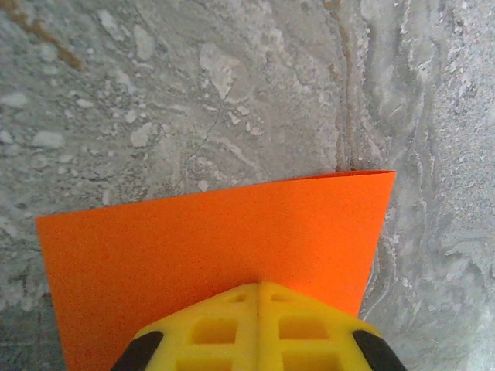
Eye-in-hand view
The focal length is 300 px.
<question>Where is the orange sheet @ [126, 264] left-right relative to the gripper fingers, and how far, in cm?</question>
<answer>2.8 left</answer>
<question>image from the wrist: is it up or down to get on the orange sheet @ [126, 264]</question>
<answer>up</answer>
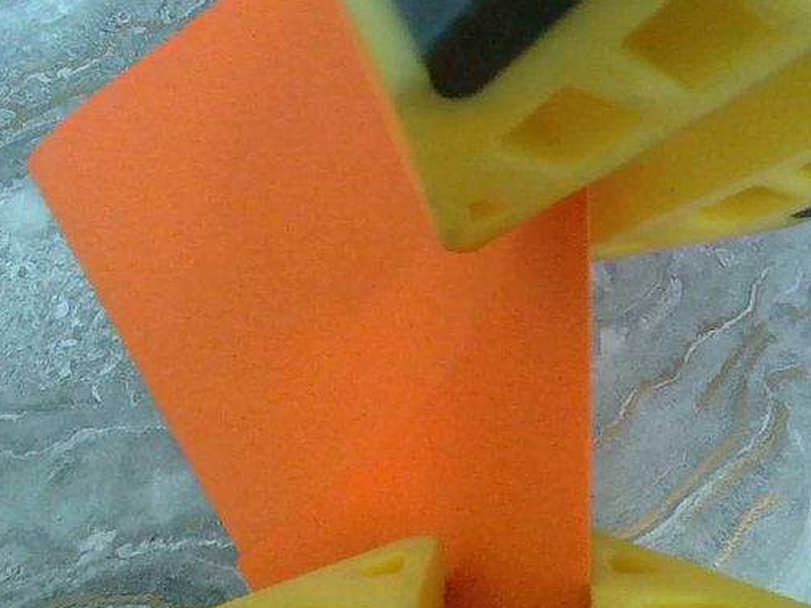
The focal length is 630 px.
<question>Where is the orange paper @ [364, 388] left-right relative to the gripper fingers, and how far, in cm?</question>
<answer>2.5 left</answer>
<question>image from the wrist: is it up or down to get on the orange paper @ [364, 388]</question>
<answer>up</answer>
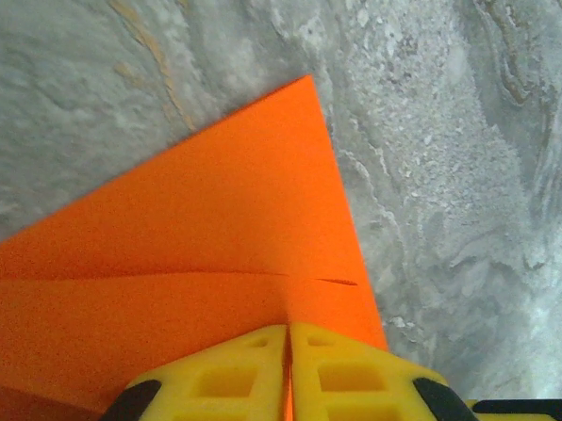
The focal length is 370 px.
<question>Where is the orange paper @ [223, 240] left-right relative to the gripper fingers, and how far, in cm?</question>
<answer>1.2 left</answer>
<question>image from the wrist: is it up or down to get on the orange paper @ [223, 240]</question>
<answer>up</answer>
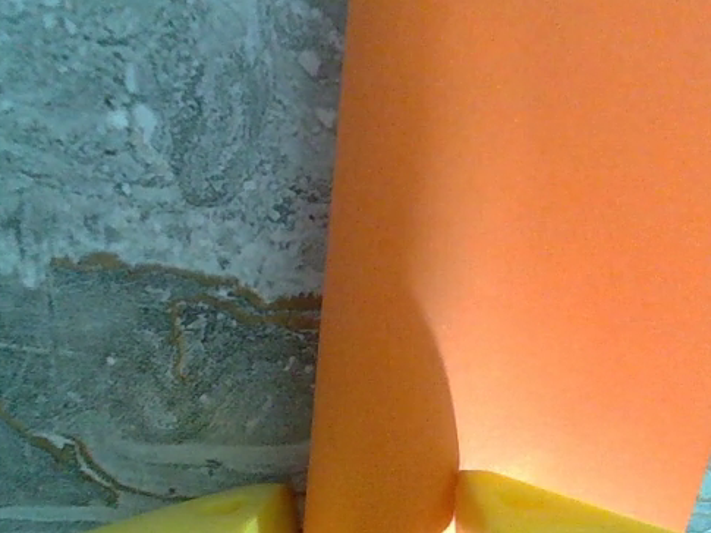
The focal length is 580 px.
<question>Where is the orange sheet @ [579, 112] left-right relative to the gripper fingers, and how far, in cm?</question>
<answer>2.9 right</answer>
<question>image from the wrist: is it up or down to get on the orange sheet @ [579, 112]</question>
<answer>up</answer>
